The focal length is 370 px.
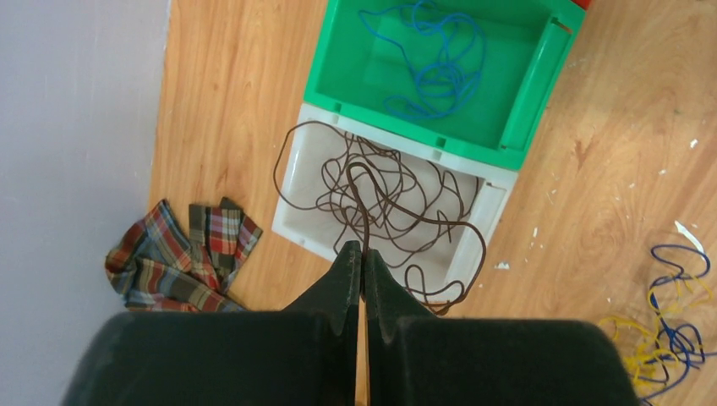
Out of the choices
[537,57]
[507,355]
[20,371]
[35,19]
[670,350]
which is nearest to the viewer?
[507,355]

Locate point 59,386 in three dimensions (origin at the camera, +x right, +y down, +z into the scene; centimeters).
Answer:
(-43.4, 25.5, 51.4)

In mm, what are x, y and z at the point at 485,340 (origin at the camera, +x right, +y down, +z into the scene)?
(11, 12, 33)

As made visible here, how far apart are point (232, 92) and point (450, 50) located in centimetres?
26.0

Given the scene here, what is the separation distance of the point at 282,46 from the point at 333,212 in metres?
0.194

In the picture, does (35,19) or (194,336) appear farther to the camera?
(35,19)

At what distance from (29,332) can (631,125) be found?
685 millimetres

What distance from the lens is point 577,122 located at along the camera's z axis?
0.957 ft

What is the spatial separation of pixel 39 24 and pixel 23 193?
0.581ft

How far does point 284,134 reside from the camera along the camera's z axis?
414 millimetres

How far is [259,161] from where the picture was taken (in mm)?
434

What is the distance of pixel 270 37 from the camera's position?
404mm

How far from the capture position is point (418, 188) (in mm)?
352

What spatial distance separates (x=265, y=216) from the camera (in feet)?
1.449

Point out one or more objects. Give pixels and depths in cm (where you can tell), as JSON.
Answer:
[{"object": "brown cable", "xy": [358, 203]}, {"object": "white bin", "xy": [292, 222], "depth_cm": 33.8}]

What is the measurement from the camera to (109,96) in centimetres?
43.5

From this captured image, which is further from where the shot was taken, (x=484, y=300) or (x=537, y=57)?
(x=484, y=300)

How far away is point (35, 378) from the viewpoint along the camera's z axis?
1.575ft
